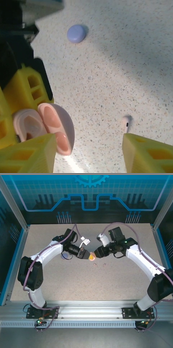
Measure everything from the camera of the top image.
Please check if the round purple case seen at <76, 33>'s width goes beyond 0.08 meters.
No.

